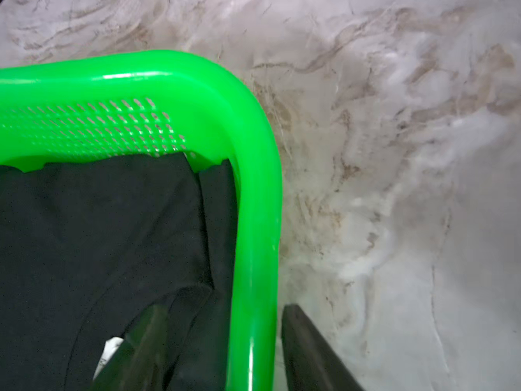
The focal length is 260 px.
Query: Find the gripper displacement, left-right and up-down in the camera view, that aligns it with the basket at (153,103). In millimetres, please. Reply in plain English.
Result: You'd go 41 millimeters to the left and 53 millimeters up.
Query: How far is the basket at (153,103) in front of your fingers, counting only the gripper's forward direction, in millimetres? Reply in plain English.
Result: 84 millimeters.
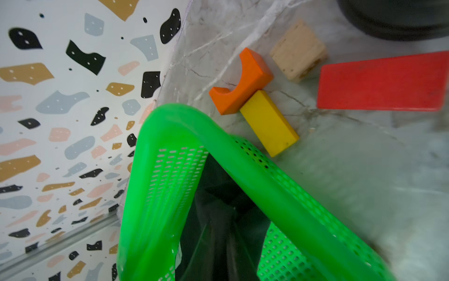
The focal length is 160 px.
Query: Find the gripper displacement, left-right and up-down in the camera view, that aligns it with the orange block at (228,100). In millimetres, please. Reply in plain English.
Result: You'd go 6 millimeters to the right and 49 millimeters up.
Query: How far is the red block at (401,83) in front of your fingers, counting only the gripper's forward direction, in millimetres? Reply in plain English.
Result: 32 millimeters.
